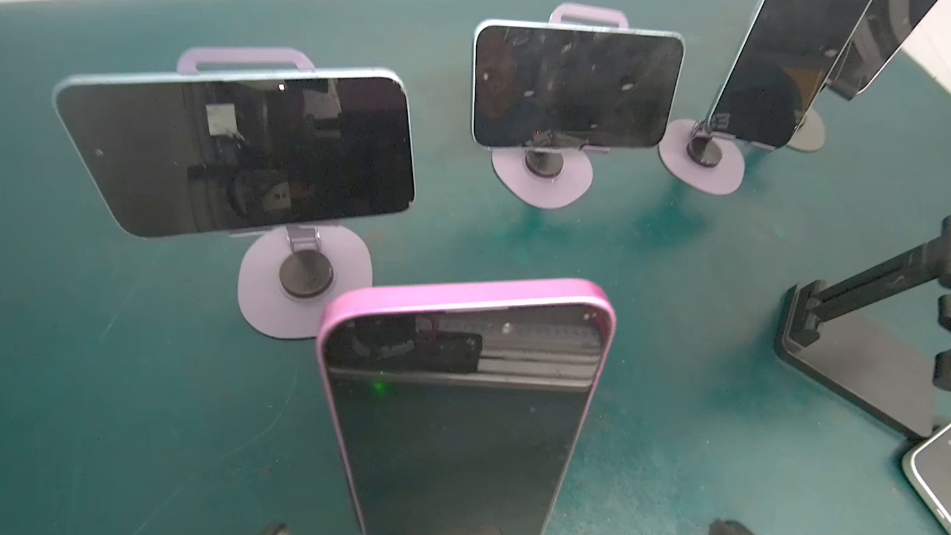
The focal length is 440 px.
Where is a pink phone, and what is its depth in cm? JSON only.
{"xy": [459, 371], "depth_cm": 10.8}
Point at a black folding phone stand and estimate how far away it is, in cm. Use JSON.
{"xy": [828, 341], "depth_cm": 33.0}
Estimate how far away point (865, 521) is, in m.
0.28
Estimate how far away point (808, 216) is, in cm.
39.6
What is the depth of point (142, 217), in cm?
21.4
